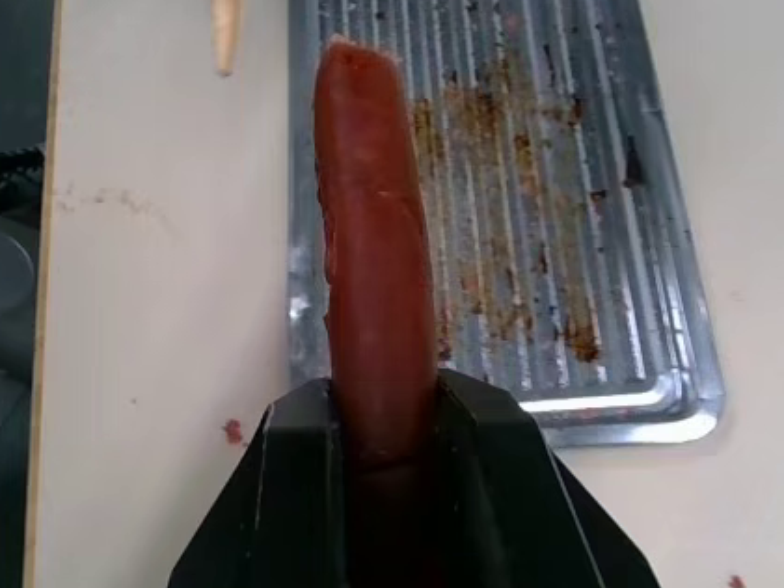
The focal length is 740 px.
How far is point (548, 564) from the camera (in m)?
0.062
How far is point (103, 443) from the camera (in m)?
0.255
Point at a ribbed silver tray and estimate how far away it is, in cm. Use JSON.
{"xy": [568, 289], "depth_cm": 25.1}
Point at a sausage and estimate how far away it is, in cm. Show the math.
Position in the image: (369, 196)
Opposite edges: (333, 366), (435, 359)
Span in the image = √((435 - 333)² + (366 - 359)²) = 102 px
True span ≈ 1.2 cm
Distance = focal length × true span / span in the image = 740 × 1.2 / 102 = 8.7 cm
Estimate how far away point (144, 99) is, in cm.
30.1
